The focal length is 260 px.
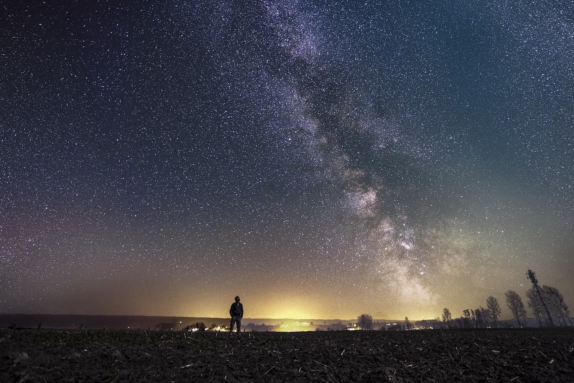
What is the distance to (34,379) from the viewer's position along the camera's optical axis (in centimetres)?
721

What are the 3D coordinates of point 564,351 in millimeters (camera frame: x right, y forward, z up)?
(13536, 12820, -7791)

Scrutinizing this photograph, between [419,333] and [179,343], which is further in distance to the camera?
[419,333]

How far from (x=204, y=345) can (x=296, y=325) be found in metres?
54.0

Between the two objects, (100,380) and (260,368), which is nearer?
(100,380)

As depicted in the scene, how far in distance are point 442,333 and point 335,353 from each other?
38.8 ft

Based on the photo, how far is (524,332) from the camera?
20.2 metres

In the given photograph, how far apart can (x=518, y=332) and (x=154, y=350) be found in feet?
80.5

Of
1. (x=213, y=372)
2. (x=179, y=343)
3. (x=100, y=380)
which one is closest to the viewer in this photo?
(x=100, y=380)

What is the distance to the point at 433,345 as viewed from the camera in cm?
1457

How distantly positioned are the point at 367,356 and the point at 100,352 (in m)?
10.8

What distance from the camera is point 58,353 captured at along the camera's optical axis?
8719 millimetres

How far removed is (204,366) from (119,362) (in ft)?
9.21

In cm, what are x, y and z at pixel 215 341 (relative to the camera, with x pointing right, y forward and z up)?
(-341, 1246, -710)

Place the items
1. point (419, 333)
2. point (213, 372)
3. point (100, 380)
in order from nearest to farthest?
1. point (100, 380)
2. point (213, 372)
3. point (419, 333)

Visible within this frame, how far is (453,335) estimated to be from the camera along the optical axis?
1820 cm

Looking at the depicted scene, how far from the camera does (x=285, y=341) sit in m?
13.6

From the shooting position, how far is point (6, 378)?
708 centimetres

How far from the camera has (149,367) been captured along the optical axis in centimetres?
886

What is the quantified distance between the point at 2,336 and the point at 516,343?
23899 mm

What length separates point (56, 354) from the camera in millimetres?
8672

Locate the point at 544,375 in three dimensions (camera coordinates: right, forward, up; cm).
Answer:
(1026, 1046, -732)

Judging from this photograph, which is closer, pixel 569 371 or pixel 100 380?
pixel 100 380
